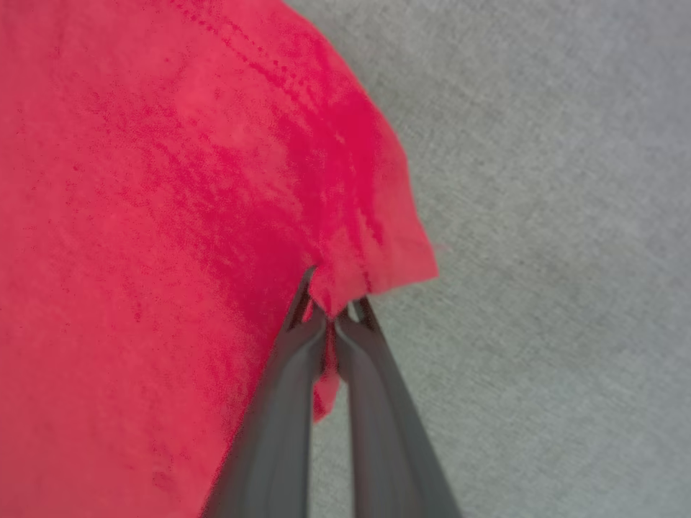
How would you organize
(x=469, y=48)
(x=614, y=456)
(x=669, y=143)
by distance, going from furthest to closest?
(x=614, y=456), (x=669, y=143), (x=469, y=48)

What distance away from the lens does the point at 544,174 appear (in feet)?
0.413

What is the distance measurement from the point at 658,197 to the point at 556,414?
0.095 m

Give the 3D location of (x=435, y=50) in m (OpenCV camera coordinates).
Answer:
(0.028, -0.066, 0.111)

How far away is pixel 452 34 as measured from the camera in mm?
111

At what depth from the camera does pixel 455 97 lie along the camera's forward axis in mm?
115

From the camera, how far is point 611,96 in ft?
0.411

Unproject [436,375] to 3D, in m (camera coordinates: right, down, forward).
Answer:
(0.034, 0.045, 0.136)

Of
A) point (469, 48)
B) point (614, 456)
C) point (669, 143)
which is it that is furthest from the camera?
point (614, 456)

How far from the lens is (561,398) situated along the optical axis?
0.149m

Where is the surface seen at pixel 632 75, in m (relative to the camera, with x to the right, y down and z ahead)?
(0.102, -0.065, 0.126)

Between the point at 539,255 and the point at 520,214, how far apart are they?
0.018 meters

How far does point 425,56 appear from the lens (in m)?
0.110

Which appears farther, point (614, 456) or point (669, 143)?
point (614, 456)

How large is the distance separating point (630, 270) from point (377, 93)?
120 millimetres

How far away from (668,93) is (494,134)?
0.073m

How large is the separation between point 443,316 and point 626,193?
83 mm

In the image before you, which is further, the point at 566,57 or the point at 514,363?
the point at 514,363

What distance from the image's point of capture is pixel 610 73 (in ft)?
0.406

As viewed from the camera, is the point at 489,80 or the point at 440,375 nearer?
the point at 489,80

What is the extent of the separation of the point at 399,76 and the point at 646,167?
0.101 m

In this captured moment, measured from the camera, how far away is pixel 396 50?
0.356ft

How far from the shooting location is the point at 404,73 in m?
0.110
